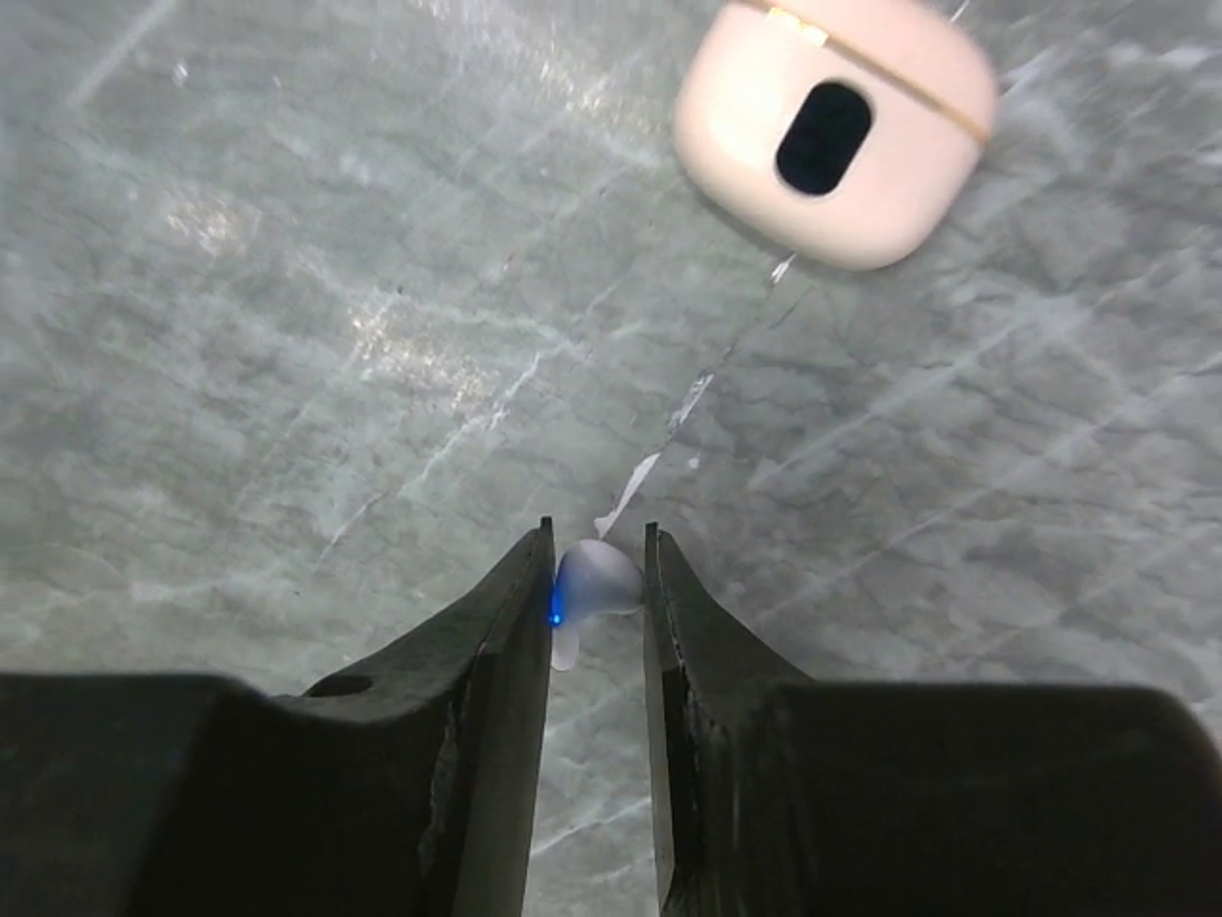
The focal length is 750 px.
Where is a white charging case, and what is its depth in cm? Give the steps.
Location: (833, 119)
Edges: (703, 40), (963, 186)
Apparent size = √((963 - 703)² + (186 - 40)²) = 298 px
True size ≈ 5.3 cm
Distance from the camera = focal length · true size / apparent size = 750 · 5.3 / 298 = 13.3 cm
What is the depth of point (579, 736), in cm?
18.5
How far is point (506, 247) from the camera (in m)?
0.157
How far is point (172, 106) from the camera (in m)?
0.154
